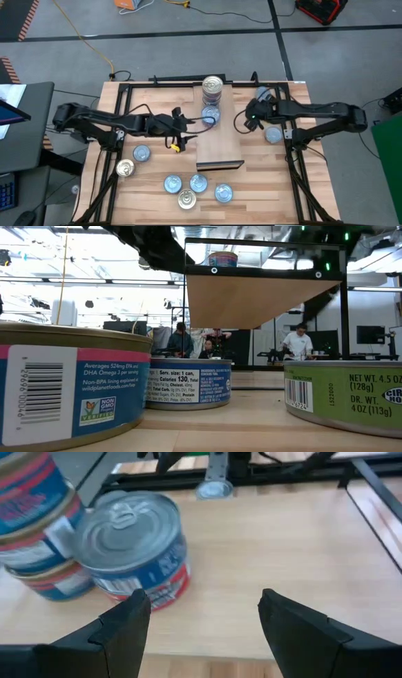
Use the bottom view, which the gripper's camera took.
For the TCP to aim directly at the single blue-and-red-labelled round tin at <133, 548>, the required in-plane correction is 4.3 cm left and 1.2 cm up.
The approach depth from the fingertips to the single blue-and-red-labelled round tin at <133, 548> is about 4.8 cm.
